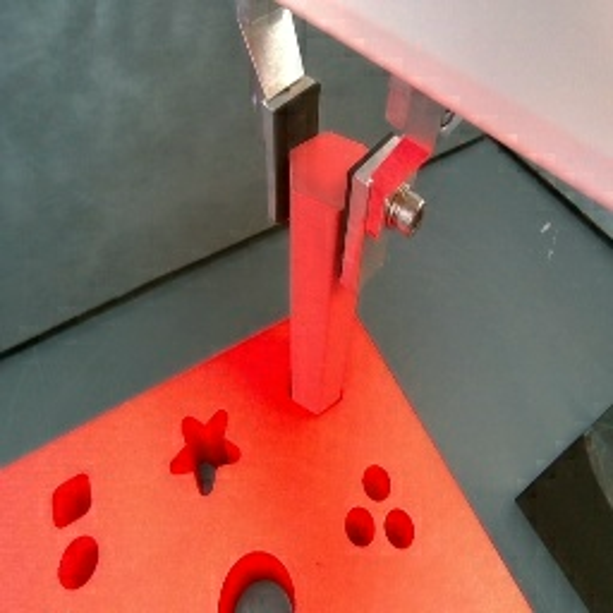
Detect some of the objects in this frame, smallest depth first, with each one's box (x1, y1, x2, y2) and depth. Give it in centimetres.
1. black block: [517, 407, 613, 613], 20.3 cm
2. red board with holes: [0, 323, 529, 613], 23.3 cm

